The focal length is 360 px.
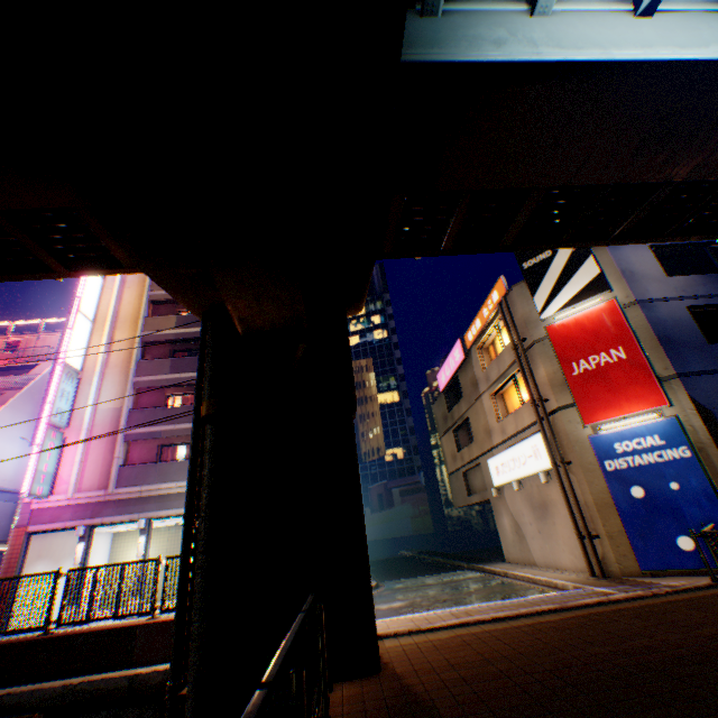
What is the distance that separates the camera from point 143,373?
70.4 ft

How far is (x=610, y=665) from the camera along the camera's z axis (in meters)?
4.93

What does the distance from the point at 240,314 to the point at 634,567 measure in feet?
46.4

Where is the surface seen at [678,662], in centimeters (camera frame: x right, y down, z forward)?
(424, 403, 477)

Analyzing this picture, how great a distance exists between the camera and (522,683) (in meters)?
4.73

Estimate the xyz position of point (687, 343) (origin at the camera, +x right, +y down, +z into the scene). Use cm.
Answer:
(1150, -53, 1258)

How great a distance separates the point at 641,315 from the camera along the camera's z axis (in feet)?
42.9

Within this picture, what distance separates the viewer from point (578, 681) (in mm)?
4598

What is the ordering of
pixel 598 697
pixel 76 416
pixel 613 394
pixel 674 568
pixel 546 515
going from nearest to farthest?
pixel 598 697, pixel 674 568, pixel 613 394, pixel 546 515, pixel 76 416

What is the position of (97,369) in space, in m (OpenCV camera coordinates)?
(-15.52, 0.63, 21.27)

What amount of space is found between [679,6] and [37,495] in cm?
2681

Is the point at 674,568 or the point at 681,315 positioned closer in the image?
the point at 674,568

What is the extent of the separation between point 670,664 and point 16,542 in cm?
2479

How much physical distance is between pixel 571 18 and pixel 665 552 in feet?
45.7

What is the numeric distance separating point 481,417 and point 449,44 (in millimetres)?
19049

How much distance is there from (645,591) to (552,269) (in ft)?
39.1

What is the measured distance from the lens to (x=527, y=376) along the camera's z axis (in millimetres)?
16062

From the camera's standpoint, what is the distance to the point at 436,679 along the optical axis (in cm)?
521

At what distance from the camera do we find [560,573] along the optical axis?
537 inches

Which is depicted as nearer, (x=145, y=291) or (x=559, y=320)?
(x=559, y=320)

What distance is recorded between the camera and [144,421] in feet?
66.1

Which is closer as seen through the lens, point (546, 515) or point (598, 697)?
point (598, 697)

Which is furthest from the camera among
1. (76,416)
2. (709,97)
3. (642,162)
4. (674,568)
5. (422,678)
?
(76,416)
